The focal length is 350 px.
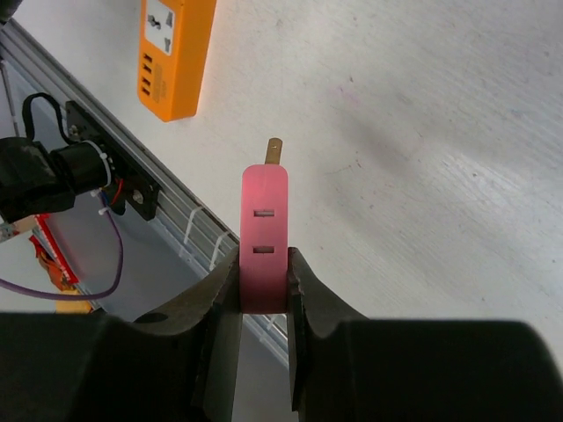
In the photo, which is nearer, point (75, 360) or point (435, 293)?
point (75, 360)

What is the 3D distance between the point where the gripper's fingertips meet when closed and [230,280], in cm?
4.7

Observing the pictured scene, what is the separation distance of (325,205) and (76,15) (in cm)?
36.5

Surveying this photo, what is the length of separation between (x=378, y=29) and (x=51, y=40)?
45.1cm

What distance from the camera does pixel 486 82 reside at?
18.0 cm

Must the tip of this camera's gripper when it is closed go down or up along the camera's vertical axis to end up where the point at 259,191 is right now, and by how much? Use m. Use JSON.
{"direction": "up", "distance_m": 0.025}

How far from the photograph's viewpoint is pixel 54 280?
130.1cm

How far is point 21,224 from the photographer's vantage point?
2.718ft

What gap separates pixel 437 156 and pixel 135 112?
33.2cm

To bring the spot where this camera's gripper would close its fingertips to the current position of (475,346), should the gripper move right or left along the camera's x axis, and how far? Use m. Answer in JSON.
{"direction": "right", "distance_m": 0.025}

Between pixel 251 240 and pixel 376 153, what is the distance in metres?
0.147

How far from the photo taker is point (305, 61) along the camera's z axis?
23.8 centimetres

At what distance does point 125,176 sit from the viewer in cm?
45.1

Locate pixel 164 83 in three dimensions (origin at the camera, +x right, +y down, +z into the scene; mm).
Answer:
(-101, -114, 295)

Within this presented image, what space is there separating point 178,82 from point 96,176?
217 millimetres

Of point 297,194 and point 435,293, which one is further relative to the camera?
point 297,194

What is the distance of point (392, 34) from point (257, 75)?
0.109m

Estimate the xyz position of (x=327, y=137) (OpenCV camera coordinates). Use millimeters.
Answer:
(34, -57, 252)

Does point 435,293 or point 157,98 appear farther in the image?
point 157,98

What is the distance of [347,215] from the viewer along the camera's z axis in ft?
0.885

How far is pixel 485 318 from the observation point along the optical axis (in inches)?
9.19

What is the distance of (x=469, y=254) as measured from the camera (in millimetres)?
223

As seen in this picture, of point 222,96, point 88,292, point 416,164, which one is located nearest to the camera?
point 416,164

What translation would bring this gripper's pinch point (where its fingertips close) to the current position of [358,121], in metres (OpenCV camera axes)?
(0.058, -0.080, 0.084)

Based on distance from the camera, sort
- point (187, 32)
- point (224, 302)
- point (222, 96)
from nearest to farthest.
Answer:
point (224, 302) < point (187, 32) < point (222, 96)

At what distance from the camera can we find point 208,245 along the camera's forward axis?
0.418m

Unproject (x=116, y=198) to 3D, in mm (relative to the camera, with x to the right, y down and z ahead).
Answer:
(-232, -25, 482)
